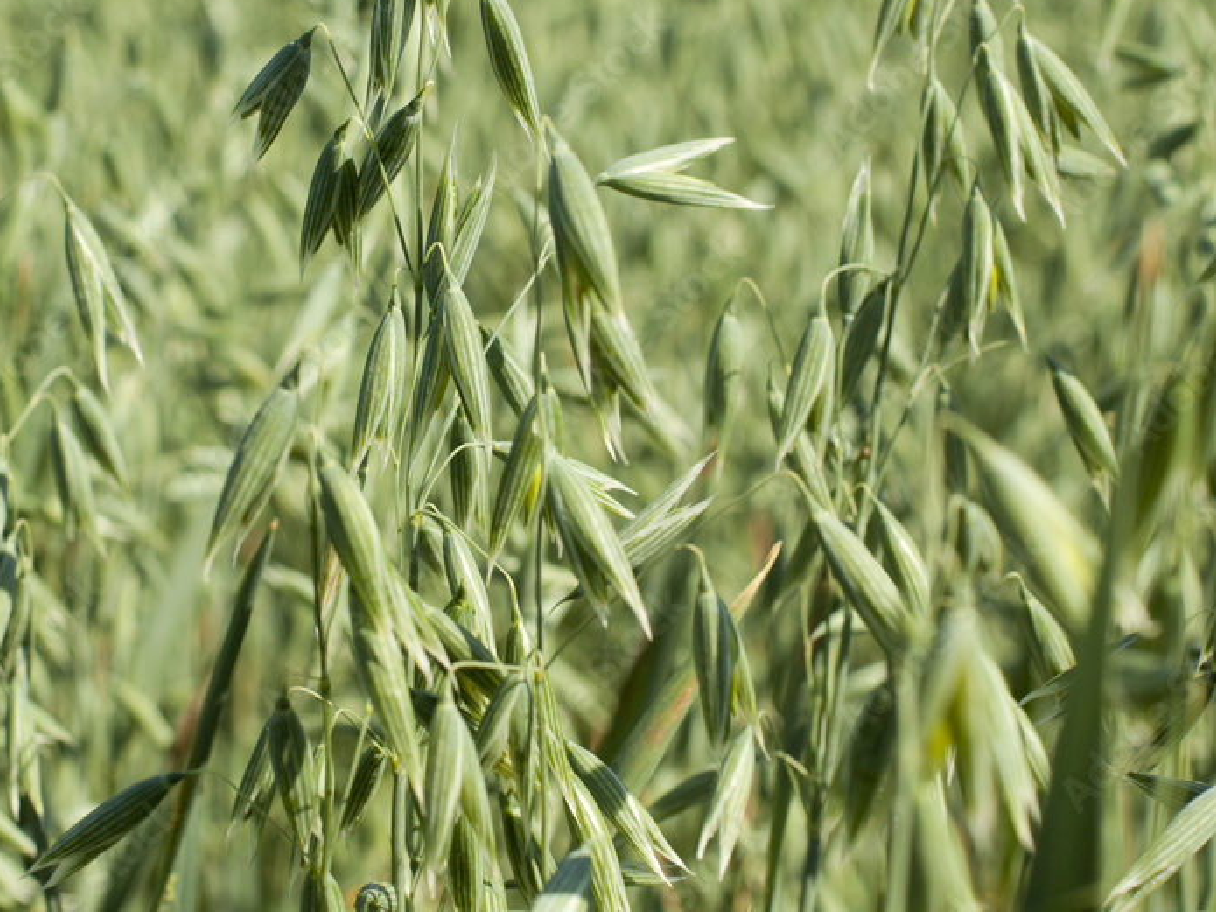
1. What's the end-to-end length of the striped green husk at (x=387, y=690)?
About 0.024m
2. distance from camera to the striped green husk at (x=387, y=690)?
About 0.190m
